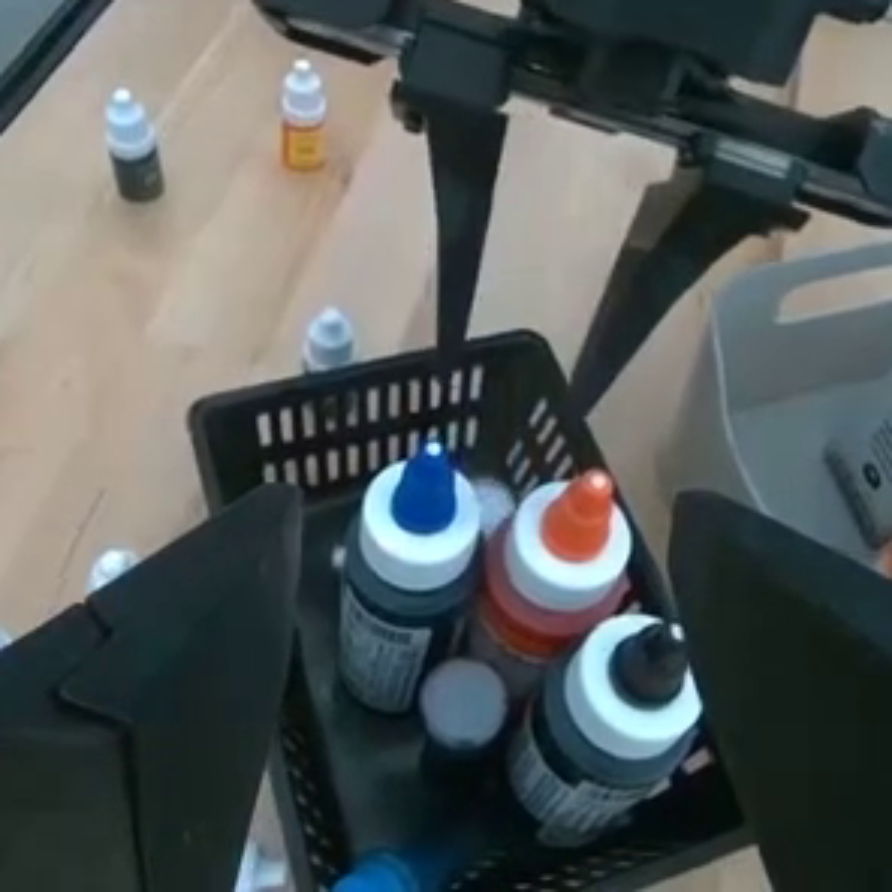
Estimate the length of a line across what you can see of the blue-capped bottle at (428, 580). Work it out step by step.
Real span ≈ 3.2 cm
Edge pixels: (344, 571), (475, 585)
Span in pixels = sqrt((475 - 344)^2 + (585 - 571)^2) = 132 px
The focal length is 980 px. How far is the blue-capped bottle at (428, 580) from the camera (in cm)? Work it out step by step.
Depth = focal length * real span / span in pixels = 980 * 3.2 / 132 = 23.8 cm
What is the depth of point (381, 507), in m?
0.226
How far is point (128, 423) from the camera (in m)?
0.340
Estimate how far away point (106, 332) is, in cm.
36.2
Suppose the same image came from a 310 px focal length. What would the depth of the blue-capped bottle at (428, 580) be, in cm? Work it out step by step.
Depth = focal length * real span / span in pixels = 310 * 3.2 / 132 = 7.5 cm
